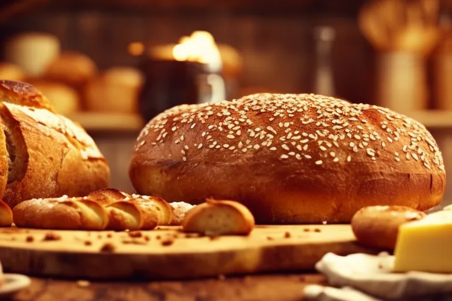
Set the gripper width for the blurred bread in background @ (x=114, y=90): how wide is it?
9.6 centimetres

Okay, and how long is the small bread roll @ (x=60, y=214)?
7.8 centimetres

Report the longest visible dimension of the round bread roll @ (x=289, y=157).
27.3 centimetres

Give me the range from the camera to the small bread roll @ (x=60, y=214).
89.4 centimetres

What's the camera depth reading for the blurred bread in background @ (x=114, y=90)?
168.1 centimetres

